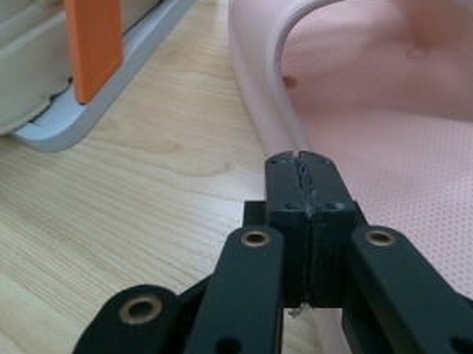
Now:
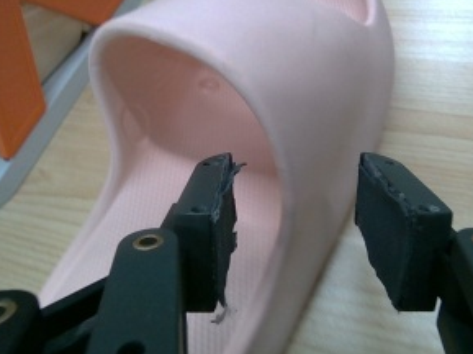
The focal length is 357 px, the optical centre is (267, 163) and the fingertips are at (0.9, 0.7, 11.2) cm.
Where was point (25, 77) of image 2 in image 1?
[111, 28]
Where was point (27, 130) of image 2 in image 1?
[103, 79]
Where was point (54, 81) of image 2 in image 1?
[131, 37]
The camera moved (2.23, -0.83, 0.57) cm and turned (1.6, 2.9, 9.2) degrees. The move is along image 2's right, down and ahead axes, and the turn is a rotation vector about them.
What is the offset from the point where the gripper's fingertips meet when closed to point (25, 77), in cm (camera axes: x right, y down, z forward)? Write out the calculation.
Match in image 1: (111, 28)
Lens distortion: small
Without the rotation = (111, 28) rotated by (-1.6, -2.9, -9.2) degrees = (71, 64)
Shift in x = 71 − 25 = 46 px
Pixels from centre = 71 − 267 = -196 px
Depth = (focal length × move right − pixels from centre × move ahead) ÷ shift = (357 × 2.23 − (-196) × 0.57) ÷ 46 = (796.11 − (-111.72)) ÷ 46 = 907.83 ÷ 46 = 19.7 cm
Right of the camera ≈ -13.5 cm
Down from the camera ≈ -4.8 cm
From the fingertips = (right, down, depth) − fingertips = (-13.5, -4.8, 19.7) − (0.9, 0.7, 11.2) = (-14.4, -5.5, 8.5) cm
If I closed now, would that point be between the fingertips? no
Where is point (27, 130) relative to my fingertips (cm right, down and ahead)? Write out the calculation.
Match in image 1: (103, 79)
Lens distortion: small
Without the rotation = (103, 79) rotated by (-1.6, -2.9, -9.2) degrees = (71, 117)
Shift in x = 71 − 27 = 44 px
Pixels from centre = 71 − 267 = -196 px
Depth = (focal length × move right − pixels from centre × move ahead) ÷ shift = (357 × 2.23 − (-196) × 0.57) ÷ 44 = (796.11 − (-111.72)) ÷ 44 = 907.83 ÷ 44 = 20.6 cm
Right of the camera ≈ -14.0 cm
Down from the camera ≈ -1.9 cm
From the fingertips = (right, down, depth) − fingertips = (-14.0, -1.9, 20.6) − (0.9, 0.7, 11.2) = (-14.9, -2.6, 9.4) cm
If I closed now, would that point be between the fingertips? no
